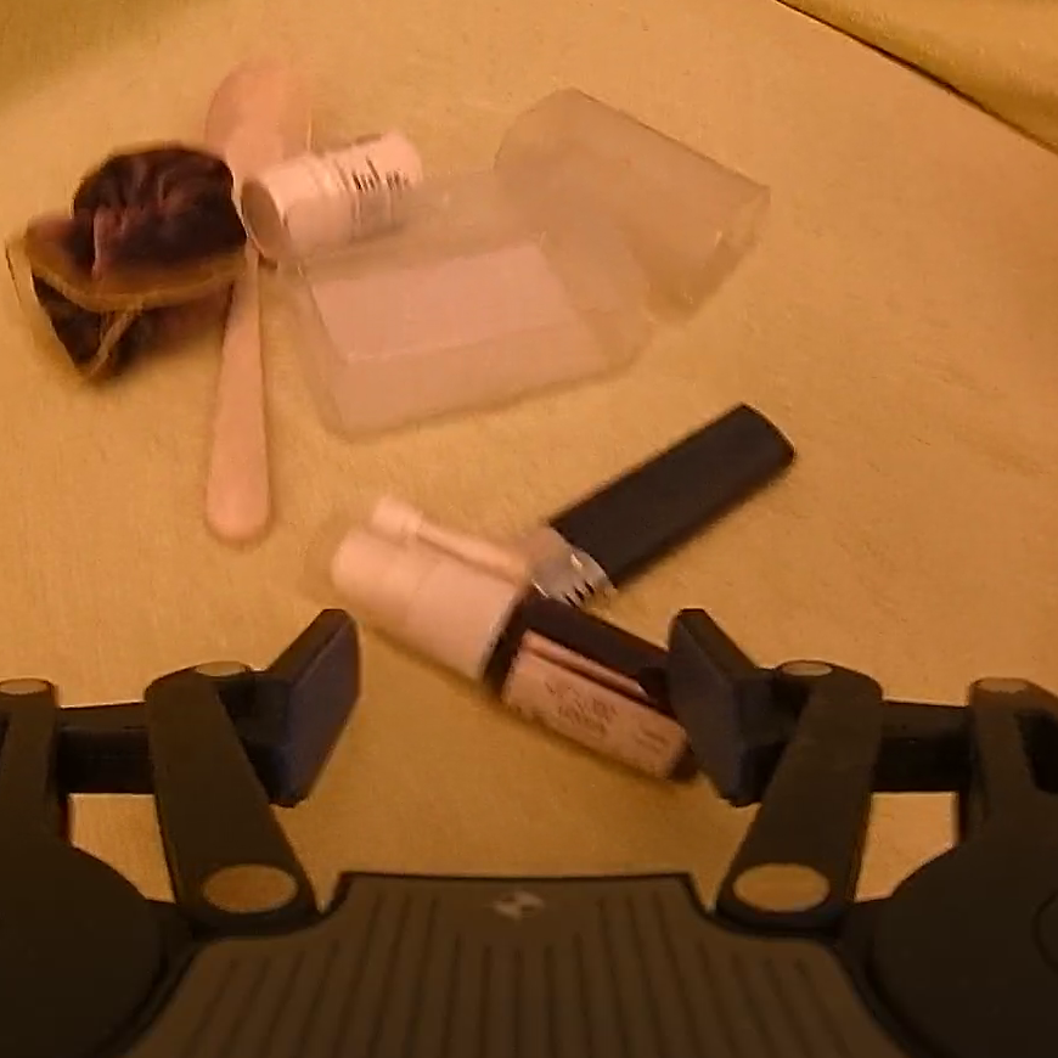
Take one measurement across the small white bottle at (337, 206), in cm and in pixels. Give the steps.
True size ~ 2.7 cm
Edges: (319, 152), (350, 246)
Apparent size = sqrt((350 - 319)**2 + (246 - 152)**2) = 99 px
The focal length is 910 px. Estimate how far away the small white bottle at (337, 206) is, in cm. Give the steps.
Distance = focal length * true size / apparent size = 910 * 2.7 / 99 = 24.8 cm
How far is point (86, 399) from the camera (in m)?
0.212
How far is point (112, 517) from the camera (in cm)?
19.3
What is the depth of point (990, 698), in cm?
8.7
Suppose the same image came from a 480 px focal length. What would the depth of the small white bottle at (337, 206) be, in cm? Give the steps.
Distance = focal length * true size / apparent size = 480 * 2.7 / 99 = 13.1 cm
